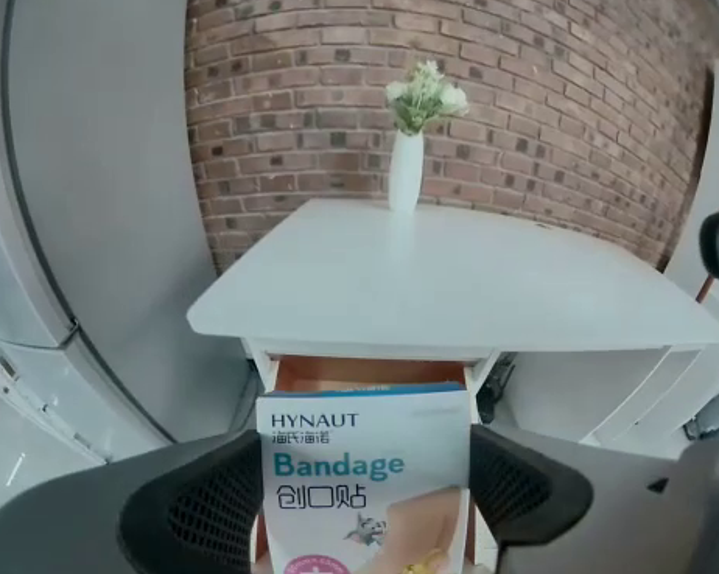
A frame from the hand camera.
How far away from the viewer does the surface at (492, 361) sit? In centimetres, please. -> It's about 28.0 cm away.
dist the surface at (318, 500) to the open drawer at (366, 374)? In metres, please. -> It's about 0.303 m.
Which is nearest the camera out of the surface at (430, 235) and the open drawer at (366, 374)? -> The open drawer at (366, 374) is in front.
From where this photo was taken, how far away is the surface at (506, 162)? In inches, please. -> Around 24.6 in.
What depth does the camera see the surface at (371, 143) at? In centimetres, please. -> I'd say 62.2 cm.
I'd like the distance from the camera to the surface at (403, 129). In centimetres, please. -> Roughly 45.6 cm from the viewpoint.
